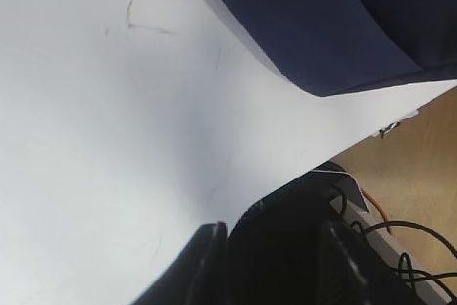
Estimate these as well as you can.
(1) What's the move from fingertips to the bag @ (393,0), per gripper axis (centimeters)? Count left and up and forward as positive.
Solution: [-5.8, 4.8, 13.9]
